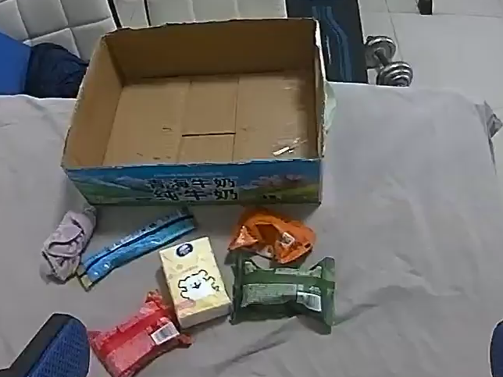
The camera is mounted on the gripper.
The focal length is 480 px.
Question: From the camera's view, which side of the cream tissue pack should I push, left or right, to slide it toward the green packet @ (286,289)?
Answer: left

Question: Swinging the camera right or left: which one points it more away from the pink cloth @ (69,243)?
Answer: right

Question: Mirror this picture across its horizontal midline: is the pink cloth @ (69,243) now right or left of centre?
Answer: left

Question: If objects are stored in an array ordered by image column, with index 0 at the left, which gets the last index: the orange packet @ (271,239) or the blue packet @ (135,246)?
Answer: the orange packet

Question: If I pad the canvas so the blue packet @ (135,246) ends up centred, which side needs no padding, right or left?
Answer: right

Question: If rows were numbered upward starting from the bottom edge, which of the orange packet @ (271,239) or the red packet @ (135,338) would be in a higher-numbered row?
Answer: the orange packet

